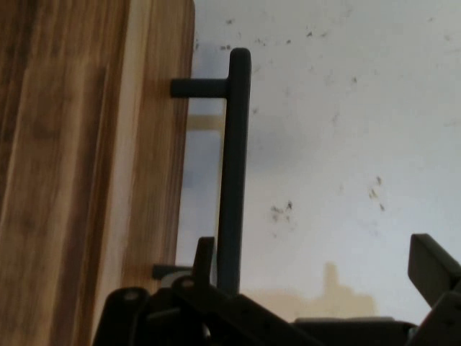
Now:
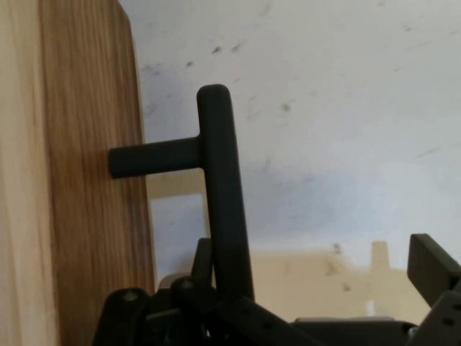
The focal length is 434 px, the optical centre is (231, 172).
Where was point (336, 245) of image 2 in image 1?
[376, 177]
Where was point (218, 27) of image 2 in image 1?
[314, 19]
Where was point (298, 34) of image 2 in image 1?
[371, 31]
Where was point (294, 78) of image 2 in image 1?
[364, 61]
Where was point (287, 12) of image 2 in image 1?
[365, 15]
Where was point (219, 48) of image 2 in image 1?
[313, 33]
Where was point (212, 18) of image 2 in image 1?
[311, 12]
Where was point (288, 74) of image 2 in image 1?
[360, 57]
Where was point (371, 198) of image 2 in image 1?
[407, 149]
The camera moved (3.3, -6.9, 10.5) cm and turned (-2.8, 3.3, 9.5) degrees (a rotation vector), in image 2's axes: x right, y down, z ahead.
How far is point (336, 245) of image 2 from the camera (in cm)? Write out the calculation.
In image 1: (376, 177)
Lens distortion: small
With the camera's turn undone = (376, 177) rotated by (2.8, -3.3, -9.5) degrees = (346, 134)
Disparity in y = 134 - 245 = -111 px
Pixels from centre = 134 - 172 = -38 px
Depth = (focal length * move down - pixels from centre * move ahead) / disparity = (434 * (-6.9) - (-38) * 10.5) / (-111) = (-2994.6 - (-399)) / (-111) = -2595.6 / (-111) = 23.4 cm
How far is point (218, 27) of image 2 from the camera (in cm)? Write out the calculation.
In image 1: (314, 19)
Lens distortion: small
With the camera's turn undone = (314, 19) rotated by (2.8, -3.3, -9.5) degrees = (261, -14)
Disparity in x = 261 - 218 = 43 px
Pixels from centre = 261 - 231 = 30 px
Depth = (focal length * move right - pixels from centre * move ahead) / disparity = (434 * 3.3 - 30 * 10.5) / 43 = (1432.2 - 315) / 43 = 1117.2 / 43 = 26.0 cm
